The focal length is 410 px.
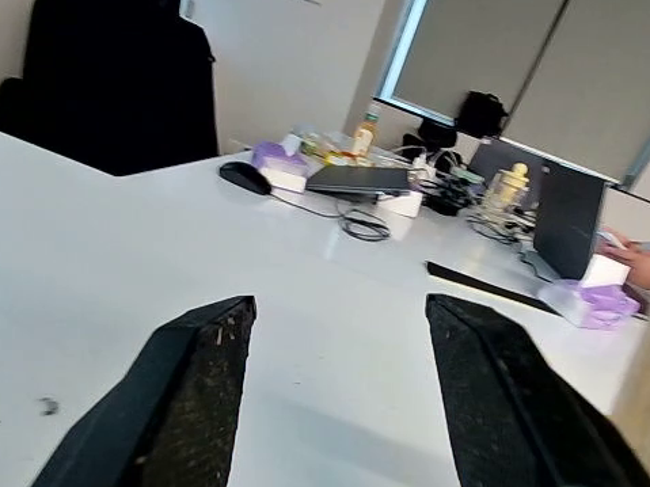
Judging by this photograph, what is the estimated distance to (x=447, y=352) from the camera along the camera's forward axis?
0.085 meters

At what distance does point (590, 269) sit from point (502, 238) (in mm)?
416

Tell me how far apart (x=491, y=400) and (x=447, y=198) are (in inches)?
48.52

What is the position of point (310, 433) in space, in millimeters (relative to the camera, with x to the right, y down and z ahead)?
(-10, 128, 267)

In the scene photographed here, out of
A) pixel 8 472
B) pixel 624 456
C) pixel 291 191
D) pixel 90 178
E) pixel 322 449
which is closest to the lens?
pixel 624 456

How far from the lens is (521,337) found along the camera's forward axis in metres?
0.070

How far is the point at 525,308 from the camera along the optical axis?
2.121ft

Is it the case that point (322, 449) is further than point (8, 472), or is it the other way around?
point (322, 449)

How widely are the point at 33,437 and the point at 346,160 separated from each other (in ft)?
3.395

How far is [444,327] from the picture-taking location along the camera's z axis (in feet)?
0.290

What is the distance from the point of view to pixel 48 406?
0.740 feet

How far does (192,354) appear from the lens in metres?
0.066

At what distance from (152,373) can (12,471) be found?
196 mm

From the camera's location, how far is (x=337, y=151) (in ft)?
3.968

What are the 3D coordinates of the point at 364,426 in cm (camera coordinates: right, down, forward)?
(2.9, 13.3, 28.9)

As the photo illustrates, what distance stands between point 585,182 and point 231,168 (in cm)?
68.4

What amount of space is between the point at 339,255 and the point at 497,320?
51.4cm

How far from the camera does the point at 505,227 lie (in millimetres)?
1214

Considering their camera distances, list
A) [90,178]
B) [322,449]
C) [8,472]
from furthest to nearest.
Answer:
1. [90,178]
2. [322,449]
3. [8,472]

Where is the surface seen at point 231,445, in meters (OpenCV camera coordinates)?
(-0.019, 0.041, 0.080)

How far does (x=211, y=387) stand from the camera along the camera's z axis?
2.78 inches

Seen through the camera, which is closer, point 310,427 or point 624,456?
point 624,456

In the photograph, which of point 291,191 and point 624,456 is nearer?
point 624,456
